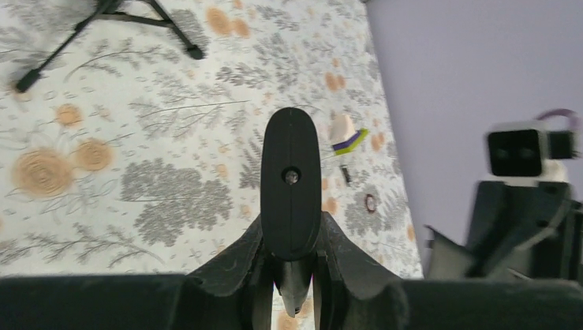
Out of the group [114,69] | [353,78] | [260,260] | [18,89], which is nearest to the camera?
[260,260]

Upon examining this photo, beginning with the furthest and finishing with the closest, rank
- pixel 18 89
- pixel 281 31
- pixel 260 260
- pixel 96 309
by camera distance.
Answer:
1. pixel 281 31
2. pixel 18 89
3. pixel 260 260
4. pixel 96 309

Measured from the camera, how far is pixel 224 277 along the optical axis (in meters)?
0.07

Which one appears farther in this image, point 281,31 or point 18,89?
point 281,31

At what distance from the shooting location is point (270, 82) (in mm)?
515

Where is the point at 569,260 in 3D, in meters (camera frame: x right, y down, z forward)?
(0.187, 0.064, 0.217)

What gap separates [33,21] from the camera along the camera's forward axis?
296mm

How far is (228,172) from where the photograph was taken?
16.56 inches

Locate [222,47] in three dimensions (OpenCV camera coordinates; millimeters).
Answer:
(-91, -154, 455)

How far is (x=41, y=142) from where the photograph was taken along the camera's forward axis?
0.28m

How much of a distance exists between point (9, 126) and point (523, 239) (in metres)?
0.37

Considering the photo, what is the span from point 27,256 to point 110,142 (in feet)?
0.38

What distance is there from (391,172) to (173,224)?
0.57 metres

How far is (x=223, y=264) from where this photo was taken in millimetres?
84

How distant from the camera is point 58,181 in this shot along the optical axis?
28.4cm

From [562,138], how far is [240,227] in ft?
1.09

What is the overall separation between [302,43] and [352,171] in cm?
25.2

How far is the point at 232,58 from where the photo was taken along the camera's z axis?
0.47 meters

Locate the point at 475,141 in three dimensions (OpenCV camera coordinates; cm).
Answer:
(41.5, -5.2, 74.9)

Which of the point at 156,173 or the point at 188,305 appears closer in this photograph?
the point at 188,305

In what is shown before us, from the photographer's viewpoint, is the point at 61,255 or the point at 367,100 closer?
the point at 61,255

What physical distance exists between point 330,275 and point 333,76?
2.058 ft

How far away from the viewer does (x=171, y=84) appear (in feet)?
1.26
